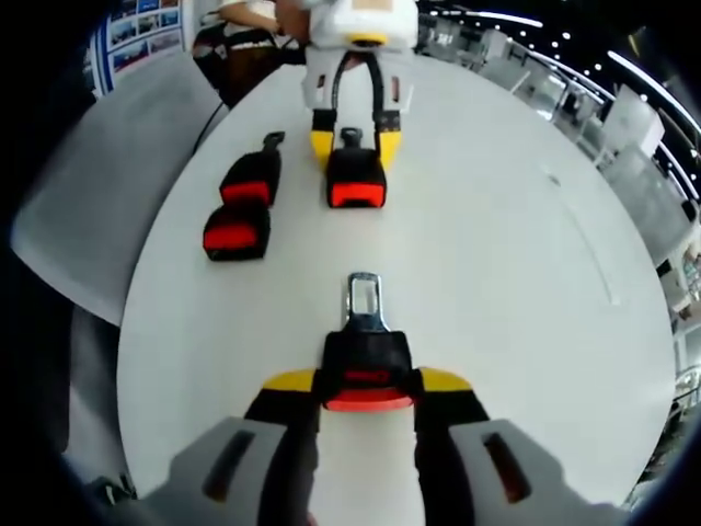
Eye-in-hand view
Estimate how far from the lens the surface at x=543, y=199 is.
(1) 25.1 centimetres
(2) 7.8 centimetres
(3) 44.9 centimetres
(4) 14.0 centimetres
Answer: (1)
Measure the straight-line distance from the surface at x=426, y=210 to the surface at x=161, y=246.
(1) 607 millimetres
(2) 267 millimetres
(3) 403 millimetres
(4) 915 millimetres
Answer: (2)
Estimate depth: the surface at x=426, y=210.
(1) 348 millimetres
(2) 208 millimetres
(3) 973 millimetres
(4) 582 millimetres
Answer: (2)
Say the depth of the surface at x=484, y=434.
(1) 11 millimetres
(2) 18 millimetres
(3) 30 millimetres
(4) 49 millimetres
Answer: (4)
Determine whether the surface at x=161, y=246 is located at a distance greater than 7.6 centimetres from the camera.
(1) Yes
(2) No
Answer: (1)
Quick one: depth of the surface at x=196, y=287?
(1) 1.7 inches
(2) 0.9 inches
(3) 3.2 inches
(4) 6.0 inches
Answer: (4)
